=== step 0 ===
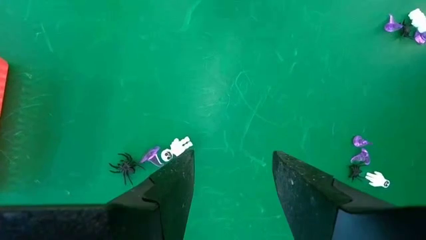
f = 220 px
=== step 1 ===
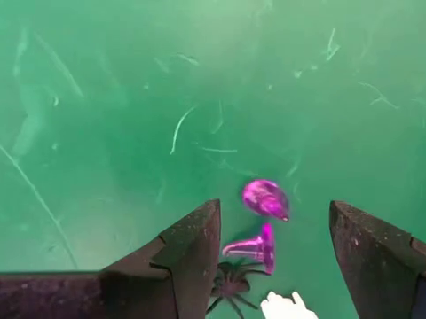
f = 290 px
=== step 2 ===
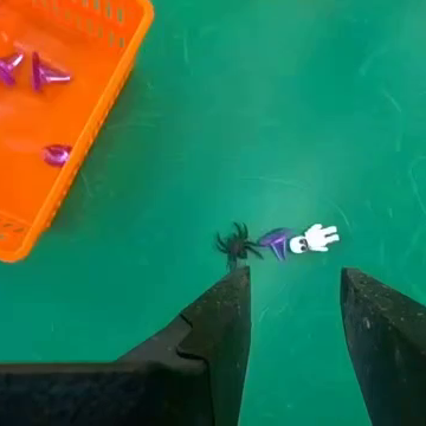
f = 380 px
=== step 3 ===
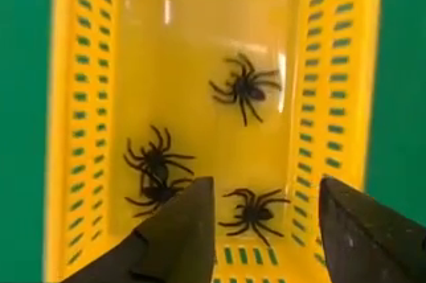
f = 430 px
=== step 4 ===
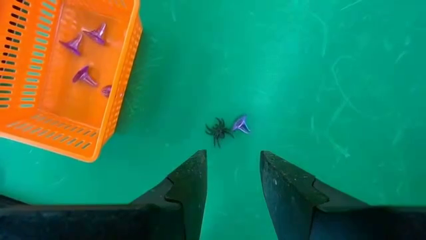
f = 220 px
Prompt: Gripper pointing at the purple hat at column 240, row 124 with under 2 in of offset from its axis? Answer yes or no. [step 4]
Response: Yes

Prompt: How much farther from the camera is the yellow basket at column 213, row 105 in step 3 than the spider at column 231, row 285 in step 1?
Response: 3.0 in

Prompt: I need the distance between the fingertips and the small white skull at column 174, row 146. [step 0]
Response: 5.2 in

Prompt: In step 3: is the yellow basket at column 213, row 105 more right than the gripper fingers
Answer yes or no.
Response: No

